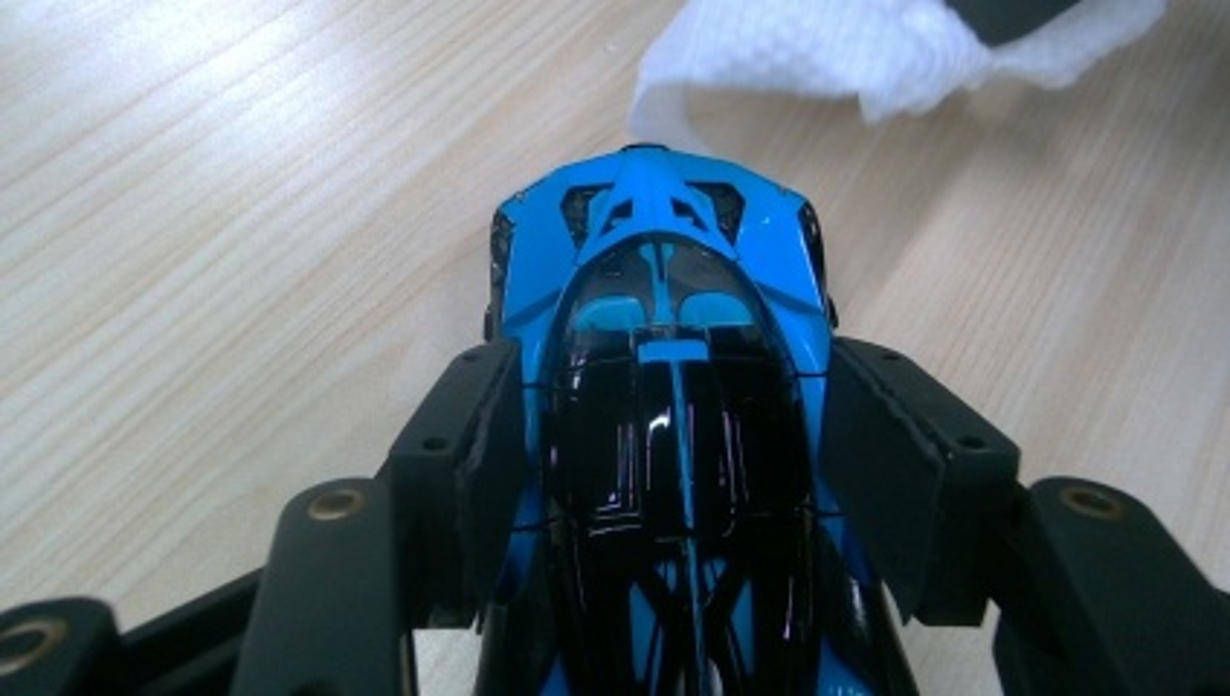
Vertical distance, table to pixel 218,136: 0.0 centimetres
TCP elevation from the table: 2.2 centimetres
